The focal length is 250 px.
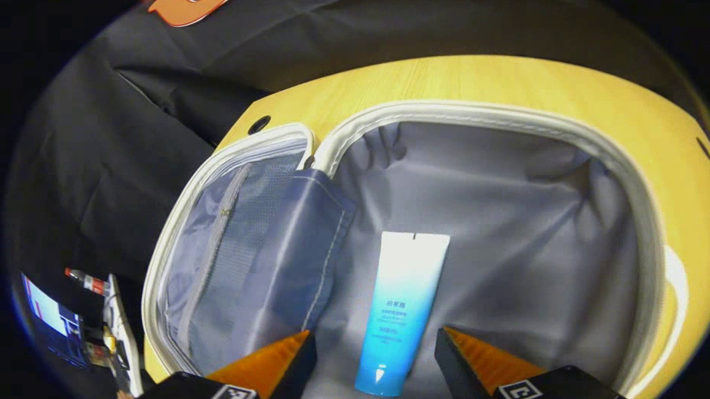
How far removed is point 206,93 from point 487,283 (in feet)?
2.351

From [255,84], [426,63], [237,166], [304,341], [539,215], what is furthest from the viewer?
[255,84]

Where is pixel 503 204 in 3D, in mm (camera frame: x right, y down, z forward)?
(105, 1, 150)

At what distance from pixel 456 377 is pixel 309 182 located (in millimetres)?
141

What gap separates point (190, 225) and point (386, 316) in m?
0.232

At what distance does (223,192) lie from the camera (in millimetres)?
229

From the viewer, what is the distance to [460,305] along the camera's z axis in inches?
4.95

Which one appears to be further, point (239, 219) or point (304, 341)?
point (239, 219)

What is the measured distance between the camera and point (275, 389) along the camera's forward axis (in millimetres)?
62

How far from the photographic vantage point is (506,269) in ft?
0.415

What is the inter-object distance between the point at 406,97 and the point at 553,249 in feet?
0.857

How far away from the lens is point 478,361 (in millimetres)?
74

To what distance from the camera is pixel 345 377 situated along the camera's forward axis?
0.115 metres

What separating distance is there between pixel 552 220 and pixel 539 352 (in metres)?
0.103

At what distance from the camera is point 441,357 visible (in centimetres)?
10.1

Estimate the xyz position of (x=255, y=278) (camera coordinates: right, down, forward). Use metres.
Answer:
(-0.056, 0.047, 0.119)

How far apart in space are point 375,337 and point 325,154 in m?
0.128

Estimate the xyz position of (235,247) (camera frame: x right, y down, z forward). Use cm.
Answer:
(-9.8, 4.0, 17.7)

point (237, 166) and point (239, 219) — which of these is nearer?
point (239, 219)

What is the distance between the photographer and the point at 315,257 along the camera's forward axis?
0.130m

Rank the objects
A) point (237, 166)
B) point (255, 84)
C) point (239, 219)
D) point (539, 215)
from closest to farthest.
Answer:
point (539, 215)
point (239, 219)
point (237, 166)
point (255, 84)

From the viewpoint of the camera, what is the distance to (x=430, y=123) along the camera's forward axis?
0.522ft

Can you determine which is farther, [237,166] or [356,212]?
[237,166]
